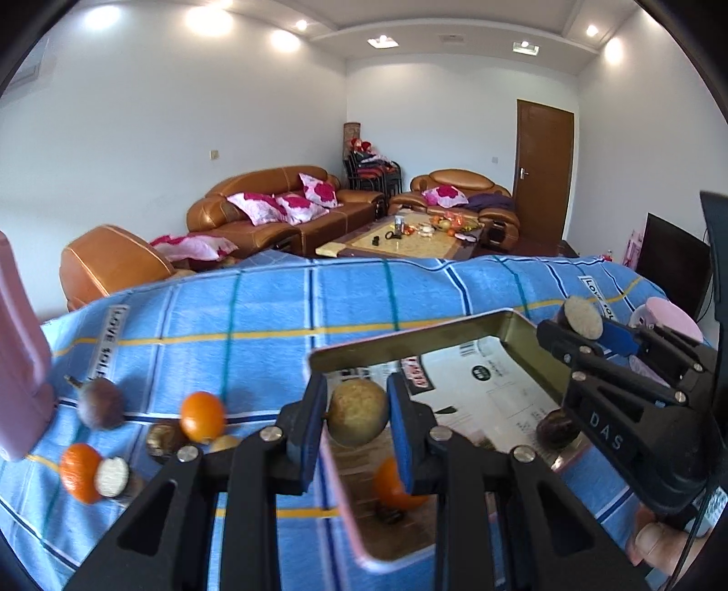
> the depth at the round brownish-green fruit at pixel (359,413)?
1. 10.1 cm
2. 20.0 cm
1
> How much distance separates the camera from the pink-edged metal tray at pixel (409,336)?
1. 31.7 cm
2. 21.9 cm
2
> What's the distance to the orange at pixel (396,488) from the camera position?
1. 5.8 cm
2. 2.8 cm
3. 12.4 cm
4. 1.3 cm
3
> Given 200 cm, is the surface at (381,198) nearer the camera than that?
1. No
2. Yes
1
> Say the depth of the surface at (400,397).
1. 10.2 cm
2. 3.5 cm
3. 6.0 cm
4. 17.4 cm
1
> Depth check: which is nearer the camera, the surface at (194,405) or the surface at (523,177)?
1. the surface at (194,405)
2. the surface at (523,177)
1
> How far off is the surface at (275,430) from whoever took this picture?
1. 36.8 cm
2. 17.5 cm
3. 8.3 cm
3
